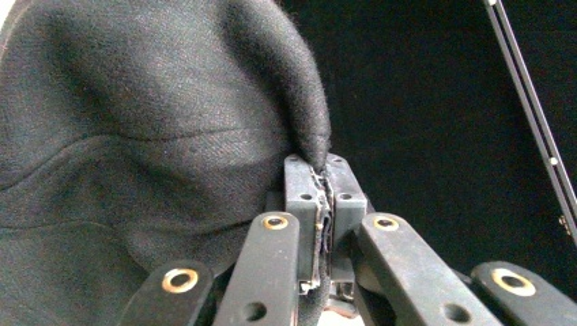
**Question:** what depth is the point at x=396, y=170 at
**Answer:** 117.7 cm

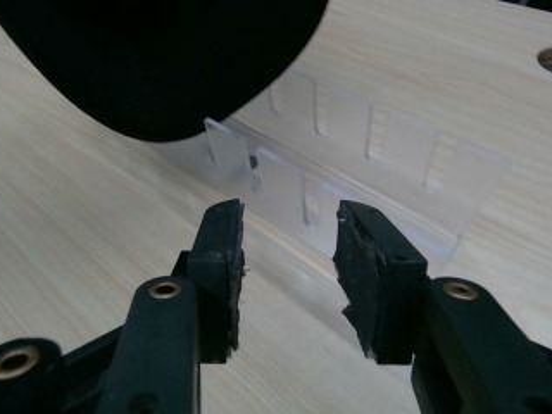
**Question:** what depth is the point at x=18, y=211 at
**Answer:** 25.7 cm

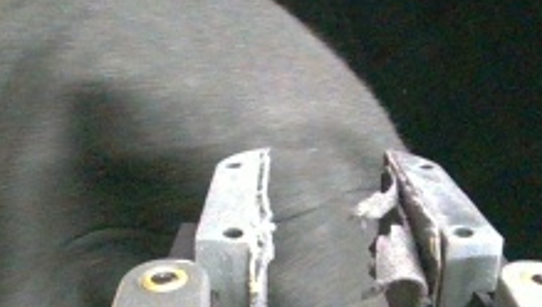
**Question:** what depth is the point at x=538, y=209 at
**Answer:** 109.0 cm

